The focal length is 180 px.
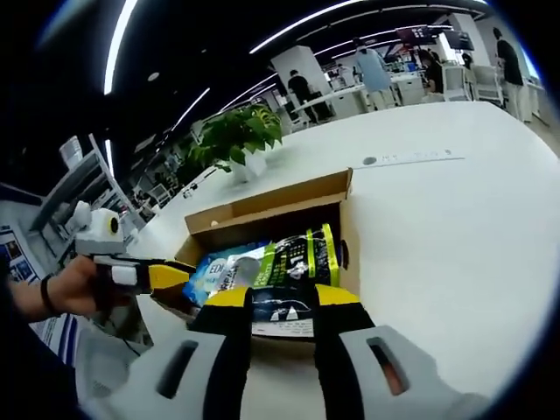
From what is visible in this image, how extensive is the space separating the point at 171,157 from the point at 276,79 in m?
4.189

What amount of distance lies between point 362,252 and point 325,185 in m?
0.161

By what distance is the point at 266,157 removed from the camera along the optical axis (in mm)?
906

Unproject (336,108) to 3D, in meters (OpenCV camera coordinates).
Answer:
(0.929, -1.651, 2.674)

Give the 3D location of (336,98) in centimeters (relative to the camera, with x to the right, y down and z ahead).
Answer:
(91.0, -177.5, 255.2)

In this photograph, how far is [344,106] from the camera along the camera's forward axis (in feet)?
8.446

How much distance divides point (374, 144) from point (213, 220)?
48.5 centimetres

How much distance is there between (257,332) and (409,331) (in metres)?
0.152

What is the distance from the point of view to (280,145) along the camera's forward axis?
38.58 inches

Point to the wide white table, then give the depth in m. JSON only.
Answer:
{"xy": [437, 227], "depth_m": 0.188}

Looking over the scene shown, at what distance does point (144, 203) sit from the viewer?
173.85 inches

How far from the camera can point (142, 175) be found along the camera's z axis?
182.28 inches

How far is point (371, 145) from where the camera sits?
478mm

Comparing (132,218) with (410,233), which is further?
(132,218)

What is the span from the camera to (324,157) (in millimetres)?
559

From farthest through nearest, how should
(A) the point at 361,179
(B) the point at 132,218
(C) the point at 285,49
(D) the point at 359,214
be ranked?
(C) the point at 285,49 > (B) the point at 132,218 > (A) the point at 361,179 > (D) the point at 359,214

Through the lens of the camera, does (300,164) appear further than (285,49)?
No

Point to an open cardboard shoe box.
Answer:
(271,206)

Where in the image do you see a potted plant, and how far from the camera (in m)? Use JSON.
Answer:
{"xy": [236, 136], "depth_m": 0.587}

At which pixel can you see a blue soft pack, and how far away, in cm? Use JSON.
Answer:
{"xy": [220, 266], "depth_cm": 28.7}

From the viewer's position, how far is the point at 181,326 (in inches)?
10.08
